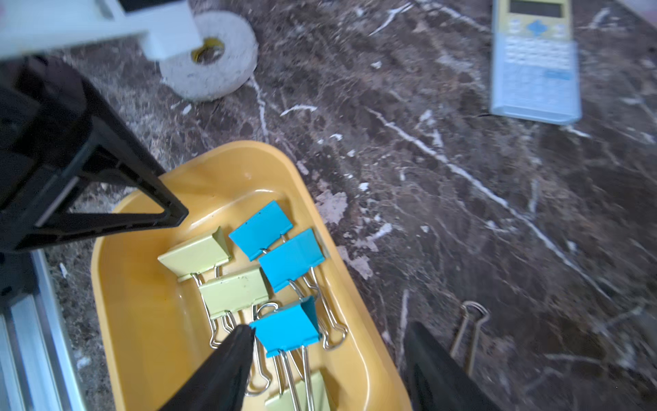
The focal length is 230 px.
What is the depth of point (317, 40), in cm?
29.1
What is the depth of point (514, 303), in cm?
20.3
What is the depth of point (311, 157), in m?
0.251
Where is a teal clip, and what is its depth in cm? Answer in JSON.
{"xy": [286, 329], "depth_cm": 17.8}
